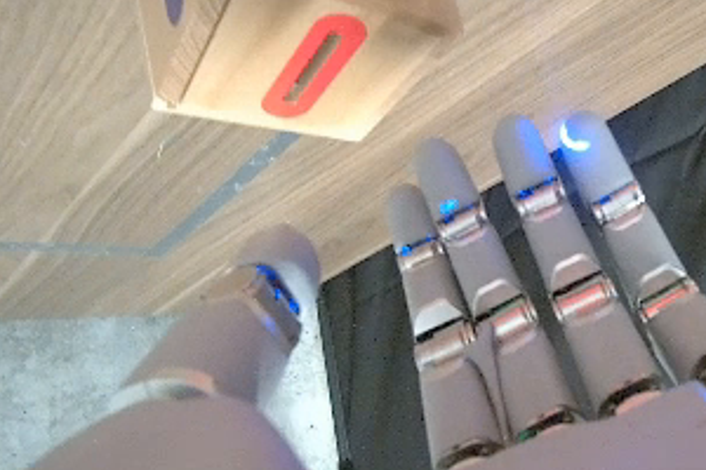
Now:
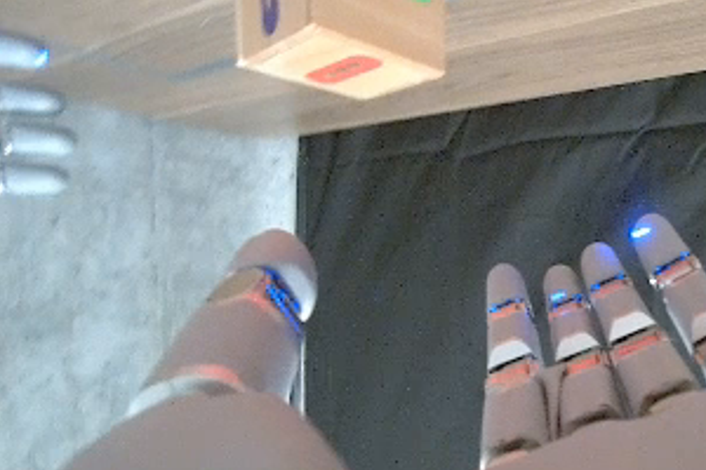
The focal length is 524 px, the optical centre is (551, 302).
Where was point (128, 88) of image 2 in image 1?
[115, 281]
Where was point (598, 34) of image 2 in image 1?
[635, 4]
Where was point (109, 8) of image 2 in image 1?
[46, 168]
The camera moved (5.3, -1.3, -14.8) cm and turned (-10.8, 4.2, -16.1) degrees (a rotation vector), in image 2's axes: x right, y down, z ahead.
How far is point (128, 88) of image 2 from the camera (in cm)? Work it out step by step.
Match in image 1: (115, 281)
Lens distortion: small, but non-square pixels can throw off triangulation
Depth by eye ≈ 67.5 cm
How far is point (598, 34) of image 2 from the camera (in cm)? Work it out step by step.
Match in image 1: (635, 4)
Lens distortion: small, but non-square pixels can throw off triangulation
Depth by eye ≈ 49.2 cm
